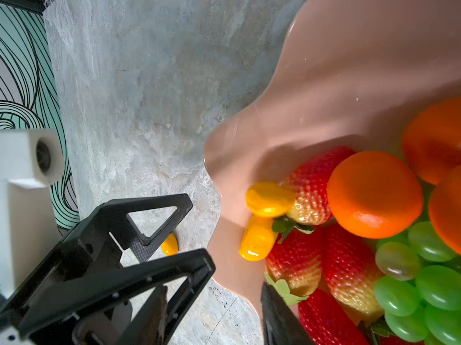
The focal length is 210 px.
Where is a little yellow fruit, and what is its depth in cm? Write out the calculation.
Location: (258, 240)
Edges: (243, 233), (273, 243)
Span in pixels = √((273 - 243)² + (243 - 233)²) = 32 px
True span ≈ 2.3 cm
Distance = focal length · true span / span in pixels = 210 · 2.3 / 32 = 15.1 cm
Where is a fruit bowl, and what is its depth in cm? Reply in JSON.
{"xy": [373, 58], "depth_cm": 10.8}
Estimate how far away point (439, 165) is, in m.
0.092
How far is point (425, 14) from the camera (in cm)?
8.8
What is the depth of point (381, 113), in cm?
12.3
